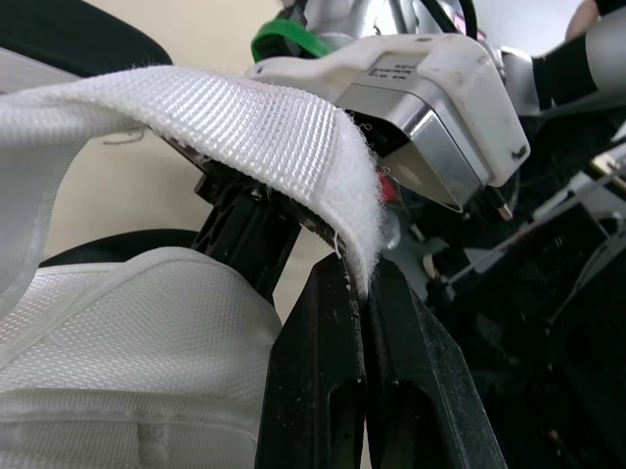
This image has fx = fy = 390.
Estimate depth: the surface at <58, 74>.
183 millimeters
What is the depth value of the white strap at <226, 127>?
69 millimeters
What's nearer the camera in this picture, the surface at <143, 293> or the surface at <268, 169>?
The surface at <268, 169>
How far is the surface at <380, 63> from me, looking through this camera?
104 millimeters
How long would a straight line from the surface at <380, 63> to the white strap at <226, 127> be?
56 millimeters
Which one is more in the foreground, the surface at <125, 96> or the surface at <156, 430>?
The surface at <125, 96>
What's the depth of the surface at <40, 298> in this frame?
88 millimeters
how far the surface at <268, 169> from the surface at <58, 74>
175 millimeters
